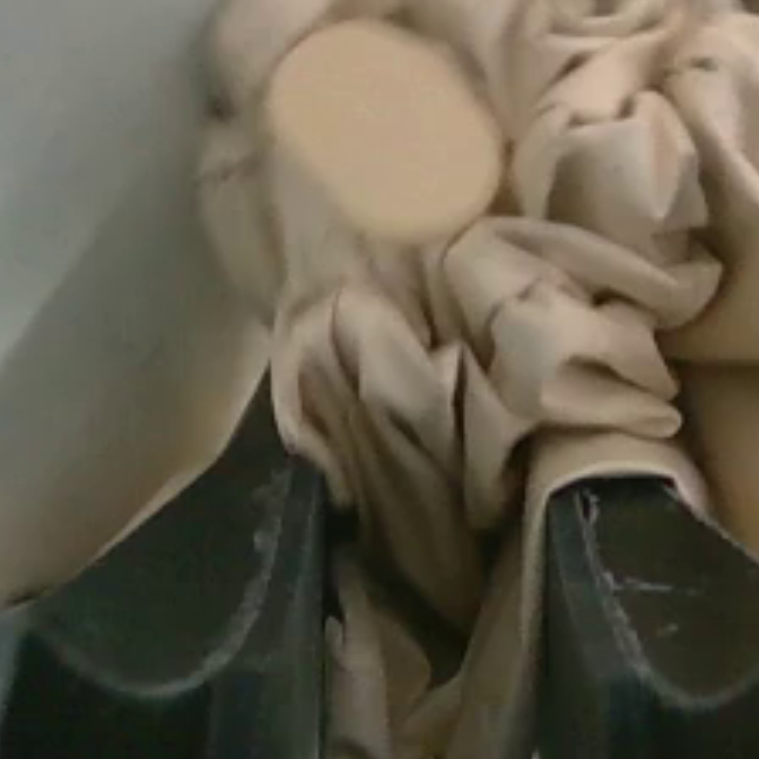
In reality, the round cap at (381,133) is 2.2 cm wide.
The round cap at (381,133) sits 12.0 cm from the camera.
